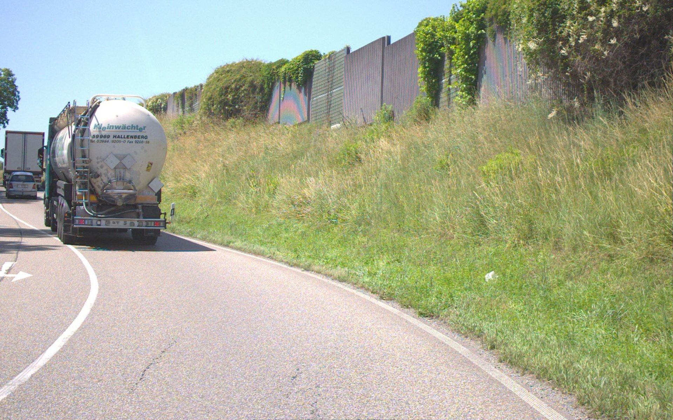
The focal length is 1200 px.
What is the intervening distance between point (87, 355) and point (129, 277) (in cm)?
934

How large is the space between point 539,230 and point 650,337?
7.33 meters

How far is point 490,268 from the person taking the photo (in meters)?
18.8

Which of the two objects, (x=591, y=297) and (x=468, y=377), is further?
(x=591, y=297)

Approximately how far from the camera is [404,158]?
32.2 m

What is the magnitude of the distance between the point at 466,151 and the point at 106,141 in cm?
877

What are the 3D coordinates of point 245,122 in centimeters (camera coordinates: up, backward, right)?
(456, -6293, -476)

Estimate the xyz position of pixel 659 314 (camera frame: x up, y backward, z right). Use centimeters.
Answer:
(-105, -1222, 328)

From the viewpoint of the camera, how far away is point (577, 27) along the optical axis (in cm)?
2242

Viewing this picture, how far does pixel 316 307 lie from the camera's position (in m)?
15.6

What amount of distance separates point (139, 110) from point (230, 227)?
315 inches

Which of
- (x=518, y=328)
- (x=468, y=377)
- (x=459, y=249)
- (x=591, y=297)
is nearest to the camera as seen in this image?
(x=468, y=377)

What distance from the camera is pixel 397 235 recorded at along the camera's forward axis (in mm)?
26246

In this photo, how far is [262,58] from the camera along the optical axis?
64874 mm

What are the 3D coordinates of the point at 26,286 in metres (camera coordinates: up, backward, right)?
(-1.15, -18.20, -4.69)

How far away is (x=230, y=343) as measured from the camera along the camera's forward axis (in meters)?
11.7

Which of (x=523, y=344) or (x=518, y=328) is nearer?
(x=523, y=344)

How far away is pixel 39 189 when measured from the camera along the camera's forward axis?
68.4 metres

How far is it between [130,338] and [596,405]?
552cm

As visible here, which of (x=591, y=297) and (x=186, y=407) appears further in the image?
(x=591, y=297)

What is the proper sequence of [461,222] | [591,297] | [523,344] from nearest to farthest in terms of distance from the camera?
[523,344]
[591,297]
[461,222]

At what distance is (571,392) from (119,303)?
8128 mm

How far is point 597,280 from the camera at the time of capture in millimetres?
14902
